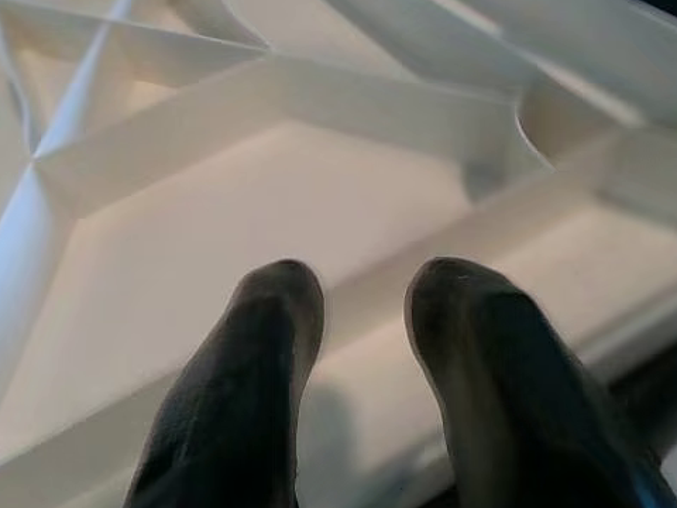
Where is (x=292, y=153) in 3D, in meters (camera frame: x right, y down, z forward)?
(-0.014, -0.031, 0.178)

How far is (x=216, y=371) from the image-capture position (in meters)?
0.066

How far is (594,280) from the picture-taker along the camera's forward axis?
0.138m

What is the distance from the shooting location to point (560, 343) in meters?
0.070

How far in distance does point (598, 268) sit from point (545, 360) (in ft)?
0.277

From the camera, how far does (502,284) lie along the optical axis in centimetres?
8.1

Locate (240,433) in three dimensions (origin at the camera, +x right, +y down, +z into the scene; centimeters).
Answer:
(-1.0, 1.9, 5.9)

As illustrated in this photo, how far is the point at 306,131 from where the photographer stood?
182 mm

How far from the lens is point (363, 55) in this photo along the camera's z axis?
19.1cm

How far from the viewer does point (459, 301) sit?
0.268ft

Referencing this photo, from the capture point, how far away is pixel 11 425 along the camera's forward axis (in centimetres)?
13.4

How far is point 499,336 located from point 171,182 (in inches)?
5.37

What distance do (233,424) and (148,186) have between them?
13.5 cm

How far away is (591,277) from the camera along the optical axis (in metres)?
0.139

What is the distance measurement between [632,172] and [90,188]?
15.3 cm

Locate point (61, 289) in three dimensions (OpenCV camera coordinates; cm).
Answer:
(-7.9, 1.0, 16.0)

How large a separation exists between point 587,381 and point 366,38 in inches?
6.29
